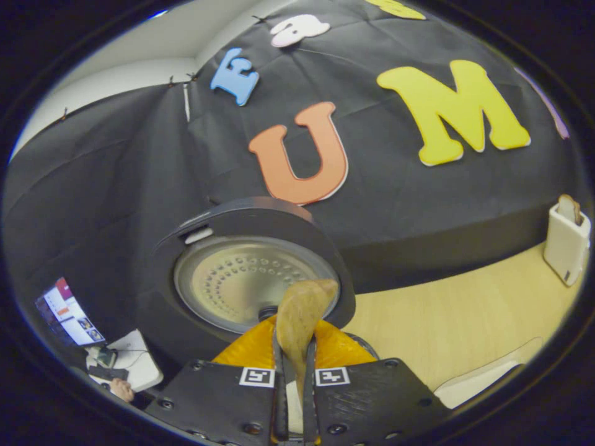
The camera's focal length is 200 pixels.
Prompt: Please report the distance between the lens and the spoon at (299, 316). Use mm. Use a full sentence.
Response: The estimated depth of the spoon at (299, 316) from the camera is 94 mm.

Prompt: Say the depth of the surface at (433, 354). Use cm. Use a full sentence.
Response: Looking through the camera, the surface at (433, 354) is about 24.9 cm away.

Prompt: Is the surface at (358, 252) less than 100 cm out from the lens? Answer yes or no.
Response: Yes

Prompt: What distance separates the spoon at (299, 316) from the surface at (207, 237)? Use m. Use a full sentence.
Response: As the crow flies, the spoon at (299, 316) to the surface at (207, 237) is 0.079 m.

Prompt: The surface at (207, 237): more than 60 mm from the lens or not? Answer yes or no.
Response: Yes

